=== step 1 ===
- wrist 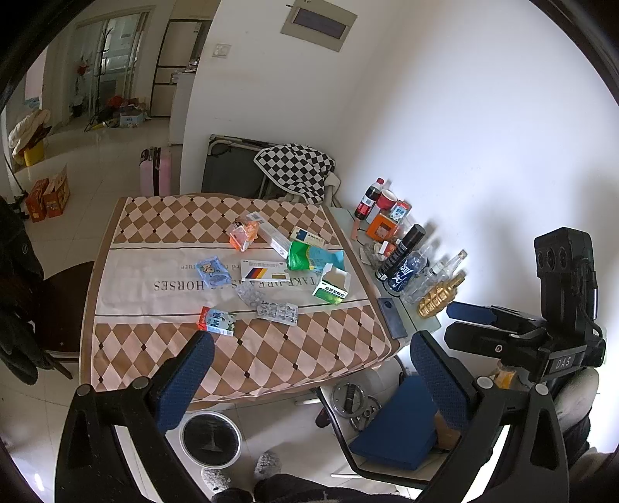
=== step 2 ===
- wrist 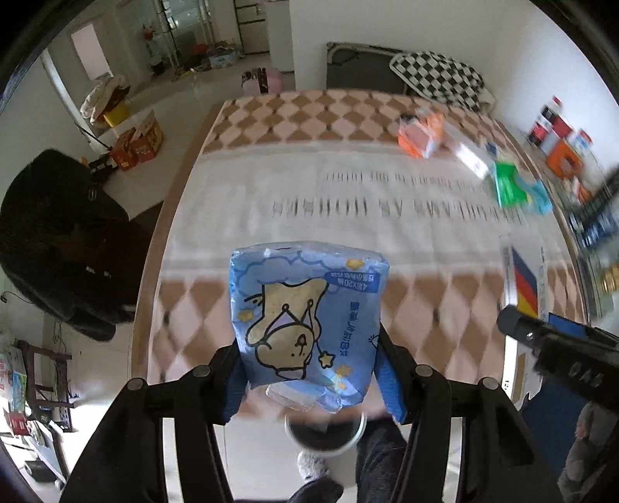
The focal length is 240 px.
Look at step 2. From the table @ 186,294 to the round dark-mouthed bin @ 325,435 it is 68.8 cm.
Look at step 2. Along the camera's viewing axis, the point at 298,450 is 77.6 cm out.
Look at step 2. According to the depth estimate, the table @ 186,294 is 30.4 cm from the camera.
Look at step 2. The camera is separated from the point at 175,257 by 32.8 cm.
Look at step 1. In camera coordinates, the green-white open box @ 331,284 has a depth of 63.9 cm.
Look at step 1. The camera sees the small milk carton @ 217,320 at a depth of 49.5 cm.
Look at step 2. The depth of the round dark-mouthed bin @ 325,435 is 65.3 cm.
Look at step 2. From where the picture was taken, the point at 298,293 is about 9.0 cm away.
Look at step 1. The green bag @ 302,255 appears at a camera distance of 68.4 cm.
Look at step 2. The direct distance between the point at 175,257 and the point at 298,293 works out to 31.5 cm.
